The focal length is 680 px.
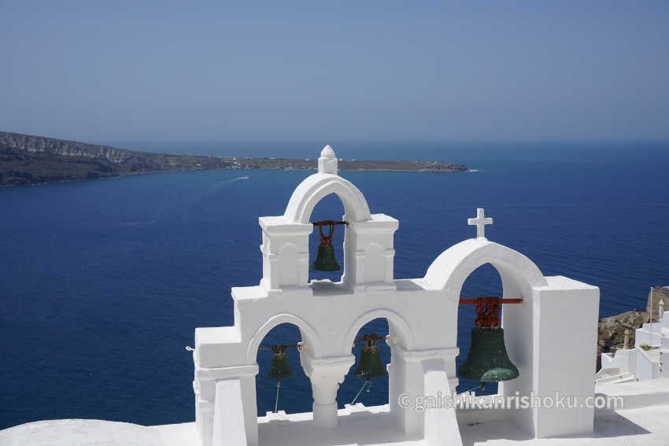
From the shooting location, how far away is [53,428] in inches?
424

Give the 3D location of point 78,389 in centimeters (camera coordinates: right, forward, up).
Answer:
(-1278, 3391, -832)

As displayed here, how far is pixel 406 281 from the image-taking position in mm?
12156

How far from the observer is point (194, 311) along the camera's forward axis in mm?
43875

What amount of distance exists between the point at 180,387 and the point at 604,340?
25.1 meters

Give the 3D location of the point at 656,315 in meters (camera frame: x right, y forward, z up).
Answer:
(20.09, 42.47, -5.80)

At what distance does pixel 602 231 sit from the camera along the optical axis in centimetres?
7469

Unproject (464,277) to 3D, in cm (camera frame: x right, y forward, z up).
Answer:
(224, 1166, -93)

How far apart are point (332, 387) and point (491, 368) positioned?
2821 millimetres

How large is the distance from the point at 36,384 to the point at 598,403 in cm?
3007

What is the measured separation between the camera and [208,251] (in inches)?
2477

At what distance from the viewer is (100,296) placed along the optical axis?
162ft

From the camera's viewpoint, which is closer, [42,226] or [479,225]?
[479,225]

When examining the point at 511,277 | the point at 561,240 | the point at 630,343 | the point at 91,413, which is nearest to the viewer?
the point at 511,277

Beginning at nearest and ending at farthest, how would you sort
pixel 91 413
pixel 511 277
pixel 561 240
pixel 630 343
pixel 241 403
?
pixel 241 403, pixel 511 277, pixel 91 413, pixel 630 343, pixel 561 240

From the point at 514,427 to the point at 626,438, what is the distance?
6.25 feet

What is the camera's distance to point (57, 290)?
51.4 meters

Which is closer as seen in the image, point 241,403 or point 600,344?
point 241,403

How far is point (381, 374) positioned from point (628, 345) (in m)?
28.3

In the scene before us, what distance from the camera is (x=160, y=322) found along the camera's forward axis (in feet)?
140

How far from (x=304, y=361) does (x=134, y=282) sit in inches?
1694

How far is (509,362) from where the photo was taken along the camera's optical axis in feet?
40.0

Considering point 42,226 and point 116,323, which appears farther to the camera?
point 42,226
